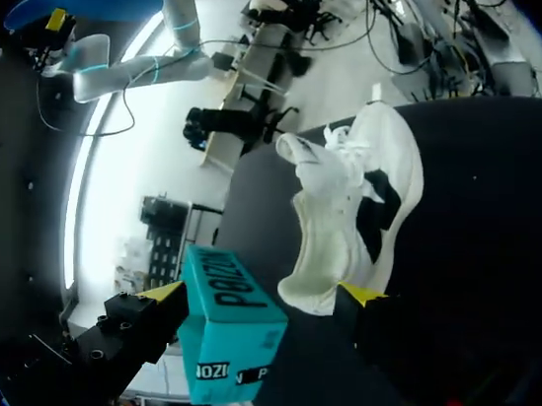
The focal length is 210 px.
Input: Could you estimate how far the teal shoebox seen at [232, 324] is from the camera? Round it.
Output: 29 cm.
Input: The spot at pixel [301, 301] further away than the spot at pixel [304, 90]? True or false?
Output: False.
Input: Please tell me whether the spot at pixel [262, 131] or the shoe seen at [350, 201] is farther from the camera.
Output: The spot at pixel [262, 131].
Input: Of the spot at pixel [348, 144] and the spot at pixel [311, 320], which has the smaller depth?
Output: The spot at pixel [348, 144].
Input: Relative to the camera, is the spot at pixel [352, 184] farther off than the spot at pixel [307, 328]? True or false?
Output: False.
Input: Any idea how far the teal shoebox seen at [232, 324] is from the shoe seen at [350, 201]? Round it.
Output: 26 cm.
